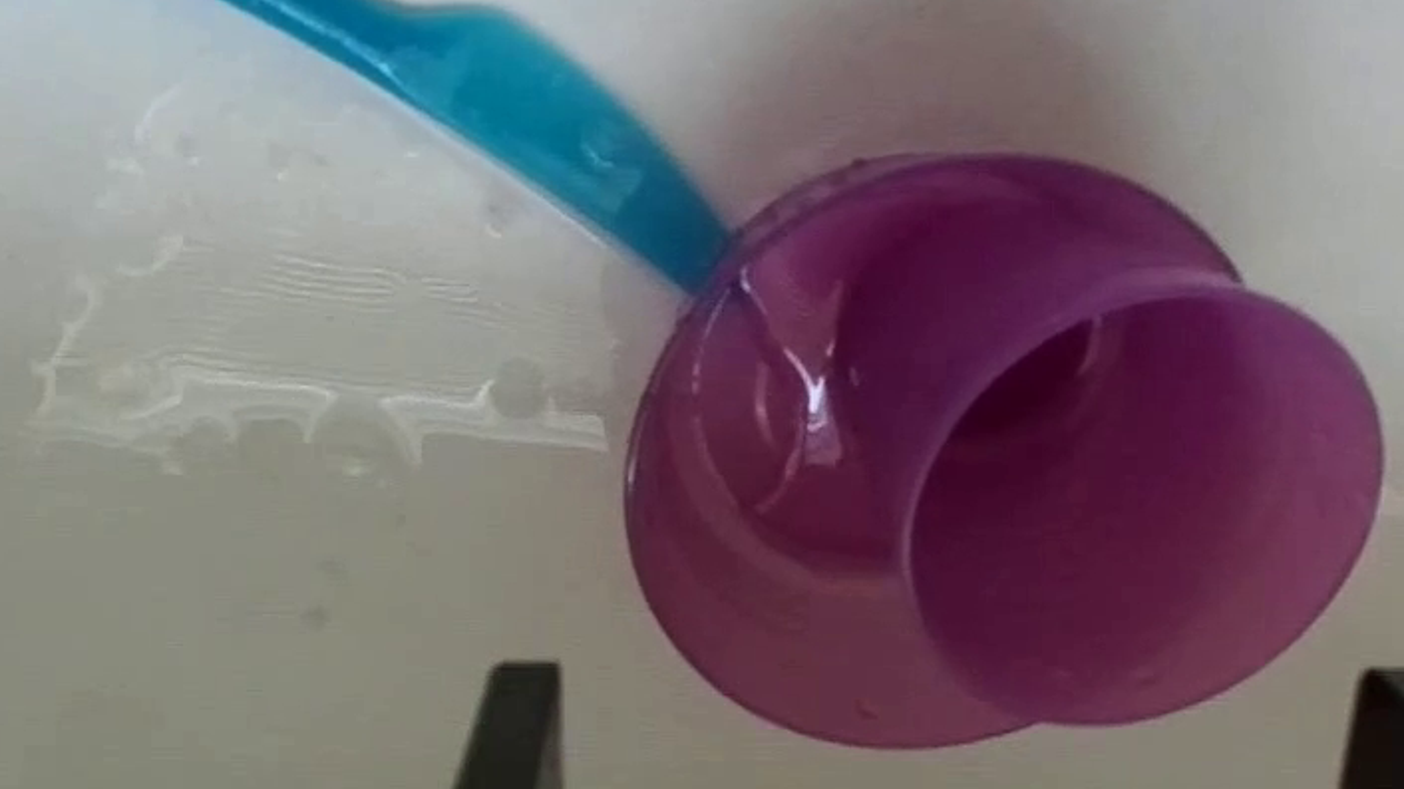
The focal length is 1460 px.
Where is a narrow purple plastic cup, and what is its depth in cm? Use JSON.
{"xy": [1138, 495], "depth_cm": 28.8}
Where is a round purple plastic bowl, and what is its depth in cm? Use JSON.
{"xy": [760, 537], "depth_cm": 31.5}
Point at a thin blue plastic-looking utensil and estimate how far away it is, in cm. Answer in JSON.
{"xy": [464, 72], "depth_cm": 26.6}
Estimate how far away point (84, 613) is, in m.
0.32
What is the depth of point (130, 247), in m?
0.28
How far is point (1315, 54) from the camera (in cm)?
27.5
